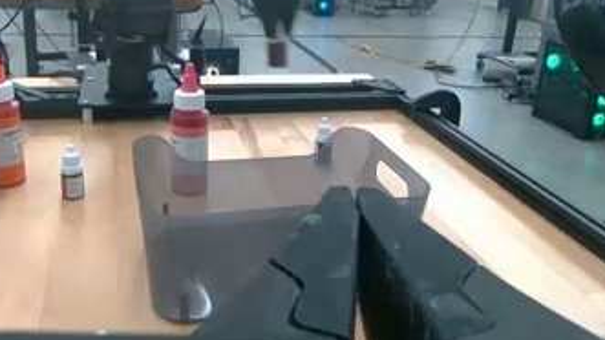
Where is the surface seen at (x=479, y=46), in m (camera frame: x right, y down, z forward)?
(1.334, -0.933, 4.411)

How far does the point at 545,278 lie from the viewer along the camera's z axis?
474mm

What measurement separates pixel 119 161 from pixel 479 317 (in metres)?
0.605

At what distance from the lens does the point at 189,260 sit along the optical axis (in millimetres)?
385

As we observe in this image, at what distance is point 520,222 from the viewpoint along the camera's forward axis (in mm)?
559

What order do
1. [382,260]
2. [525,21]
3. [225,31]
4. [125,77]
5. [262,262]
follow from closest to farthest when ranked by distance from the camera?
[382,260] < [262,262] < [125,77] < [225,31] < [525,21]

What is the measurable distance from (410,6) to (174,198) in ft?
14.311

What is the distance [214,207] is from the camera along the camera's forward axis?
0.479 metres

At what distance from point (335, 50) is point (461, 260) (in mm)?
4010

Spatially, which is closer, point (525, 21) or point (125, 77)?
point (125, 77)

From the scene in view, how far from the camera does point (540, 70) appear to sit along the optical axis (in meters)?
3.410

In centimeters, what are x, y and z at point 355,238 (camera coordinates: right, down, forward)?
(0.8, 1.0, 8.8)

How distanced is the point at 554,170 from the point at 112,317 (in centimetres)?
267.0

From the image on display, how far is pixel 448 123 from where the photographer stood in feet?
2.560

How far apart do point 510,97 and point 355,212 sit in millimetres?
3962

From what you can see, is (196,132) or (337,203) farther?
(196,132)

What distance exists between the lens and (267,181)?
19.25 inches

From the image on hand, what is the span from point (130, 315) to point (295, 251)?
1.151ft

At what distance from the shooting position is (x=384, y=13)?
14.909 feet

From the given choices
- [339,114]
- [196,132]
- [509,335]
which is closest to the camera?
[509,335]

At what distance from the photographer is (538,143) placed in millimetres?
3052

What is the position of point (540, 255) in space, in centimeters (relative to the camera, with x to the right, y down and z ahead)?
(20.0, 7.1, 50.6)

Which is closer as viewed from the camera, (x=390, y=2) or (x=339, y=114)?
(x=339, y=114)
